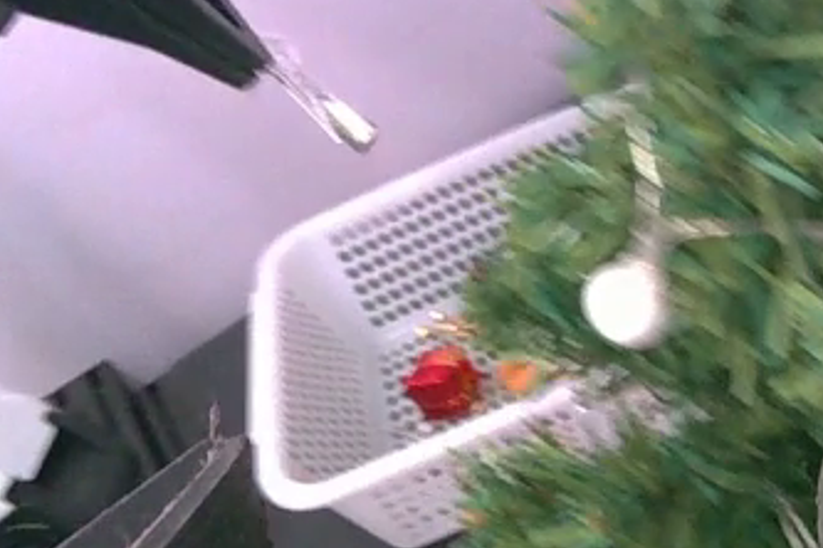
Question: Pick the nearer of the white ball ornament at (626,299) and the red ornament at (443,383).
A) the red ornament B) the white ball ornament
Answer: B

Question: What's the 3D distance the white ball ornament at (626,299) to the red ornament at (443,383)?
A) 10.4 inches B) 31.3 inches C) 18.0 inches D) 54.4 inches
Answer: C

